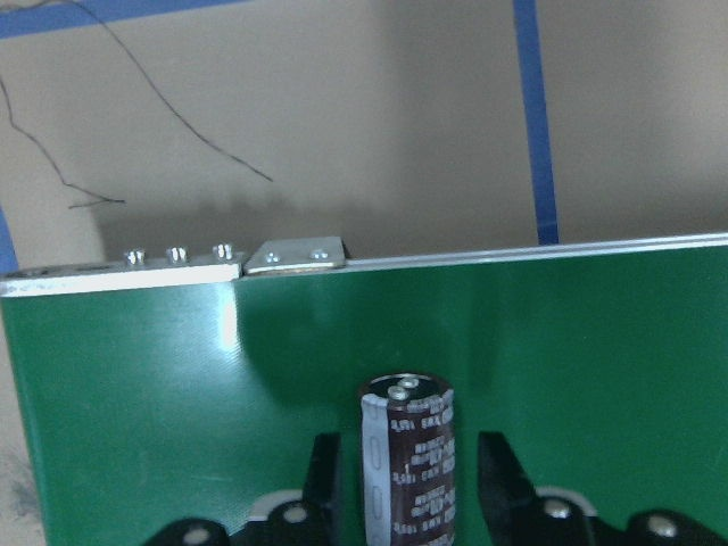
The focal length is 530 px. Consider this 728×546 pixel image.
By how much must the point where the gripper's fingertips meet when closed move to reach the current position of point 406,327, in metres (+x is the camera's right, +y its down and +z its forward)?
(0.001, -0.040, 0.017)

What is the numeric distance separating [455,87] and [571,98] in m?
0.053

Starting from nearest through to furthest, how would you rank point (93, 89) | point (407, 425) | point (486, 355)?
point (407, 425), point (486, 355), point (93, 89)

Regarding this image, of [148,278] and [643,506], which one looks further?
[643,506]

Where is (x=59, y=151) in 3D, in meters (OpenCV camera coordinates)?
(-0.133, -0.052, 0.225)

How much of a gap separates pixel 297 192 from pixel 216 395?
98mm

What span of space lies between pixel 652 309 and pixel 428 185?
0.104 m

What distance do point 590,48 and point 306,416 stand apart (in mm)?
198

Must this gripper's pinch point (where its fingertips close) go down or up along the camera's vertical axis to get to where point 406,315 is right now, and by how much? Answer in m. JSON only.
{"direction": "up", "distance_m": 0.044}

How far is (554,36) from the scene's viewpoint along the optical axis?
0.231 metres

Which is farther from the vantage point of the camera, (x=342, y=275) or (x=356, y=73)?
(x=356, y=73)

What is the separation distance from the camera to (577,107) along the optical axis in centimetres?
23.7

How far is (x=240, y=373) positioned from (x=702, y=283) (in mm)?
162

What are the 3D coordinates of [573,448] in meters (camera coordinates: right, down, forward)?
(0.073, 0.063, 0.188)

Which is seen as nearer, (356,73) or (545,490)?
(545,490)

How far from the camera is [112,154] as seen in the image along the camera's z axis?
227 mm

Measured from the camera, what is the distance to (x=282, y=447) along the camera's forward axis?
0.591 ft

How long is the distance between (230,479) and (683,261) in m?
0.173

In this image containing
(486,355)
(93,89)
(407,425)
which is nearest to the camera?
(407,425)

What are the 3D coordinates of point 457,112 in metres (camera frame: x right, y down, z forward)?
(0.039, -0.071, 0.233)

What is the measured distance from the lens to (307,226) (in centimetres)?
23.7

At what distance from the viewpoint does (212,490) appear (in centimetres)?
18.0

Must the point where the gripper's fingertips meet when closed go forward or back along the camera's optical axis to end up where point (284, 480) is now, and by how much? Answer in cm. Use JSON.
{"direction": "forward", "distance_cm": 2.1}

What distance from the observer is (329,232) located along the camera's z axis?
23.8 centimetres

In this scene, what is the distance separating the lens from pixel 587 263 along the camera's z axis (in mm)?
178

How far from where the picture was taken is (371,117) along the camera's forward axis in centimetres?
23.1

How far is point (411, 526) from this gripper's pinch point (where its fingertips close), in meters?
0.019
